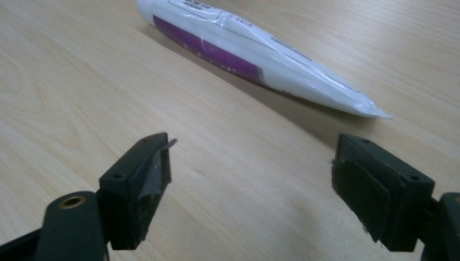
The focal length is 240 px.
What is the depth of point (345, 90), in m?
0.13
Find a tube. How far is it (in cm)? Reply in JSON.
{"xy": [243, 51], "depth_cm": 15.6}
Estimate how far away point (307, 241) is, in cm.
12.0
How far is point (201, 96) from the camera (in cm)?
16.8
